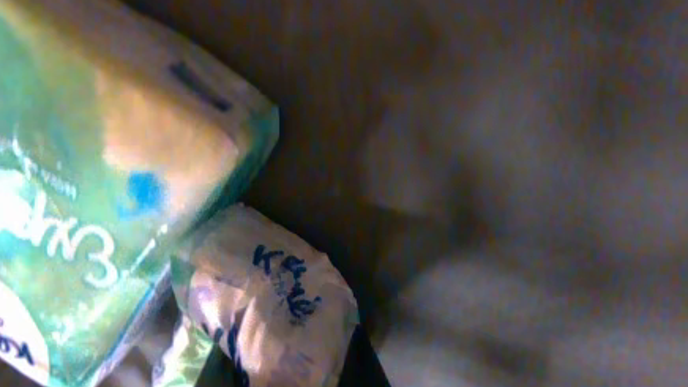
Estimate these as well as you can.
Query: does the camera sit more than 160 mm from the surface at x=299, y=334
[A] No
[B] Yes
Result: A
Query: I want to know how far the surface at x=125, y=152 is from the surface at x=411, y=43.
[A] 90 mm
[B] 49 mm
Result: B
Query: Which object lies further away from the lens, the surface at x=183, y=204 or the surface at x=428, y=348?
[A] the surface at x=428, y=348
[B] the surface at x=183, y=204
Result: A
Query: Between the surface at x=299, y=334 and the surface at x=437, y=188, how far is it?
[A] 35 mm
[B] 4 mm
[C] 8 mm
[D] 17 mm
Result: A
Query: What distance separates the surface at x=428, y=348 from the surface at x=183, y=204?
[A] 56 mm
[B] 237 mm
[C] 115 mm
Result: A
